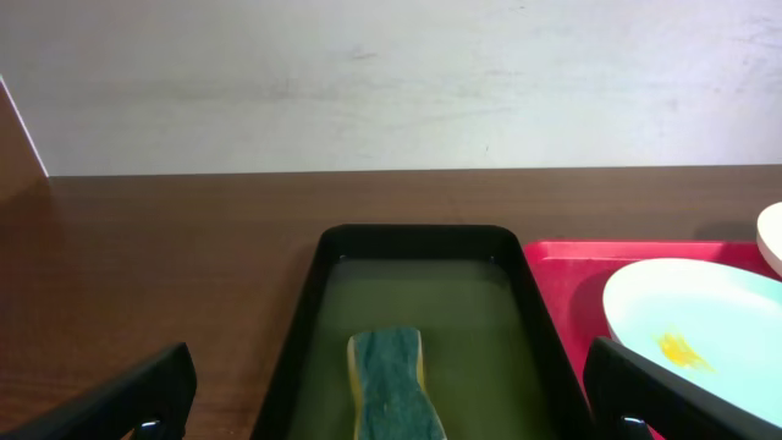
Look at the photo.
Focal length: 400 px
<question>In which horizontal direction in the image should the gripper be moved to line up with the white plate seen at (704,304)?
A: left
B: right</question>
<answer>B</answer>
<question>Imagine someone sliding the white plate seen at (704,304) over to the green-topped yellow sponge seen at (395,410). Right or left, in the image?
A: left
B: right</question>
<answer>A</answer>
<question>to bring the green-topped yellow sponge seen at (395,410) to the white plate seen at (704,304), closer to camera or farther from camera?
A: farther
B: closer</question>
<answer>A</answer>
